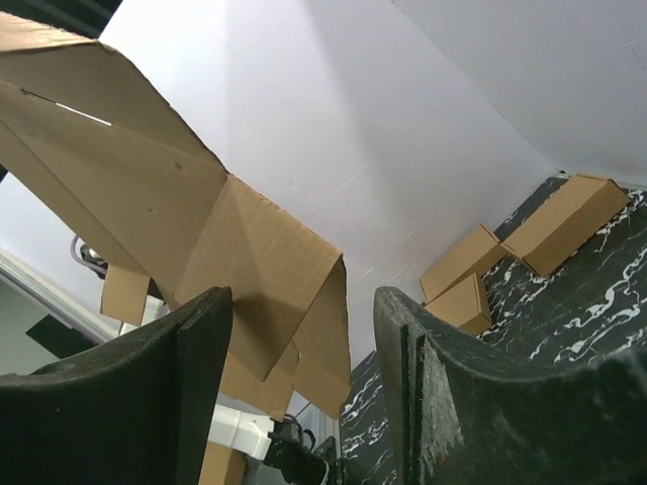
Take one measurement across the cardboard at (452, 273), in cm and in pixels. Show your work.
Physical size ≈ 19.9 cm
Edge pixels: (424, 298), (495, 237)
Size in the image = sqrt((495 - 424)^2 + (298 - 237)^2) = 94 px
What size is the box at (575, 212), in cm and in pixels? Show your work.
Physical size ≈ 18.5 cm
Edge pixels: (521, 262), (611, 180)
Size in the image = sqrt((611 - 521)^2 + (262 - 180)^2) = 122 px
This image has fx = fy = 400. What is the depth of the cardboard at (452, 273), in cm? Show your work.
Distance from the camera = focal length * physical size / size in the image = 400 * 19.9 / 94 = 84.7 cm
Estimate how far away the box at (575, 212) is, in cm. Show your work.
Distance from the camera = focal length * physical size / size in the image = 400 * 18.5 / 122 = 60.7 cm
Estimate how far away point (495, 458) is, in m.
0.062
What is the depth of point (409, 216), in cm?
93.8
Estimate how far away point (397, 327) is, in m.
0.116
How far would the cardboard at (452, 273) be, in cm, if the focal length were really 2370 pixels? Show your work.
Distance from the camera = focal length * physical size / size in the image = 2370 * 19.9 / 94 = 501.7 cm
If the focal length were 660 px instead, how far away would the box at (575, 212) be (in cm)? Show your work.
Distance from the camera = focal length * physical size / size in the image = 660 * 18.5 / 122 = 100.1 cm
